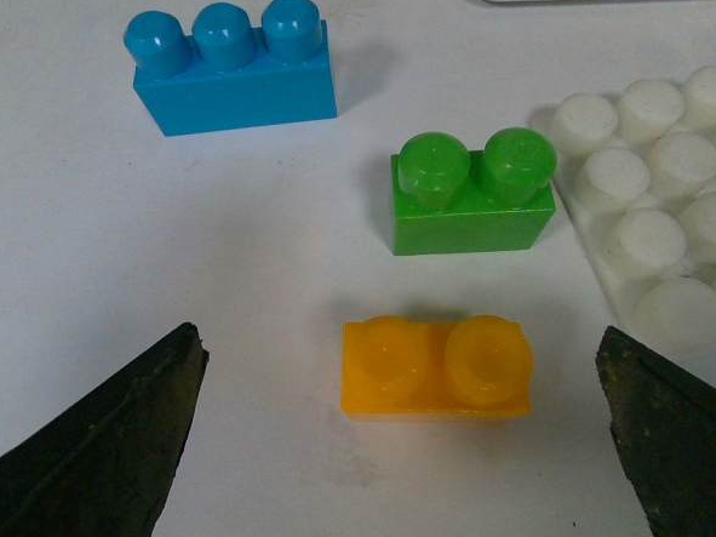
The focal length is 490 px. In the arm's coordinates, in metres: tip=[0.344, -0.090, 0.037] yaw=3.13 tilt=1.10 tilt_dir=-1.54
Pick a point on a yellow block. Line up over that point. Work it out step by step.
Yellow block: pixel (437, 367)
Where the gripper would land: (394, 420)
Offset right in the picture: about 0.015 m
Offset up in the picture: about 0.014 m
Picture right, in the arm's axes = (cos(yaw), sin(yaw)) = (cos(3.13), sin(3.13)) = (-1.000, 0.012)
Picture up, in the arm's axes = (-sin(yaw), cos(yaw)) = (-0.012, -1.000)
Move = offset right * picture right + offset up * picture up = 0.015 * (-1.000, 0.012) + 0.014 * (-0.012, -1.000) = (-0.015, -0.014) m
Goal = tip + move = (0.344, -0.090) + (-0.015, -0.014) = (0.329, -0.104) m
Distance to move = sqrt((-0.015)^2 + (-0.014)^2) = 0.021 m
Lined up already (within 0.02 m)? 0.021 >= 0.02, so no
